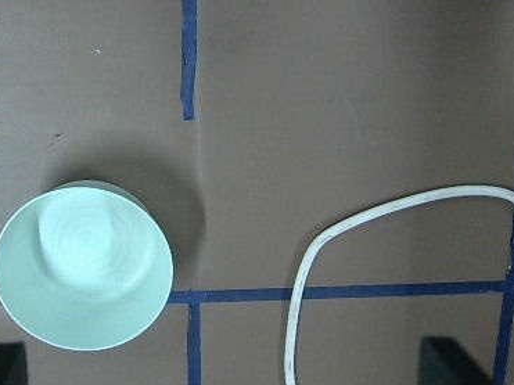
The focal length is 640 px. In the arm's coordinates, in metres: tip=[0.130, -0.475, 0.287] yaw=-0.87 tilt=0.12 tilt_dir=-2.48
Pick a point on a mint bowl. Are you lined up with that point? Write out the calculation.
Mint bowl: at (82, 265)
Going straight down, the gripper lands at: (191, 119)
Gap right in the image ≈ -0.082 m
Gap up in the image ≈ -0.109 m
Image right, in the arm's axes = (cos(yaw), sin(yaw)) = (cos(-0.87), sin(-0.87)) = (0.645, -0.764)
Image up, in the arm's axes = (-sin(yaw), cos(yaw)) = (0.764, 0.645)
Move = gap right × image right + gap up × image up = -0.082 × (0.645, -0.764) + (-0.109) × (0.764, 0.645) = (-0.136, -0.008) m
New position = tip + move = (0.130, -0.475) + (-0.136, -0.008) = (-0.006, -0.483) m
Distance to move = √((-0.136)² + (-0.008)²) = 0.136 m
Lined up (within 0.02 m)? 0.136 ≥ 0.02, so no
